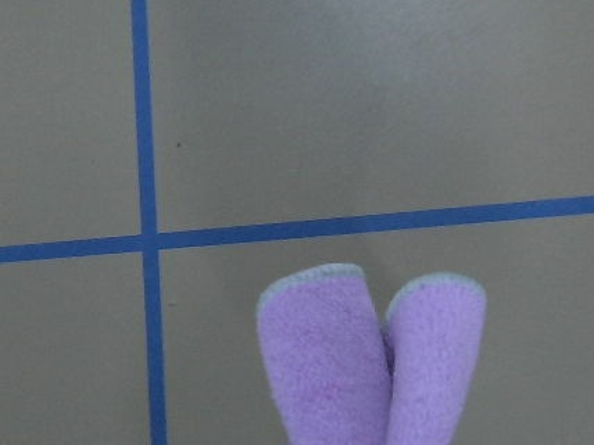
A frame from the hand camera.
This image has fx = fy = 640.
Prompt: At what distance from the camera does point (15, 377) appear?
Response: 39 cm.

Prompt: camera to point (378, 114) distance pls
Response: Approximately 38 cm.

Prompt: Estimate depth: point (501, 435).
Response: Maybe 35 cm.

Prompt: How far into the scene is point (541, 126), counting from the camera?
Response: Somewhere near 36 cm.

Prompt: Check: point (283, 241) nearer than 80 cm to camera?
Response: Yes

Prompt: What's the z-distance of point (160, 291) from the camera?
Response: Somewhere near 38 cm.

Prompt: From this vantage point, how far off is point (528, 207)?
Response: I'd say 36 cm.

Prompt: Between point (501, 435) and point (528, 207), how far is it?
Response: Estimated: 13 cm.

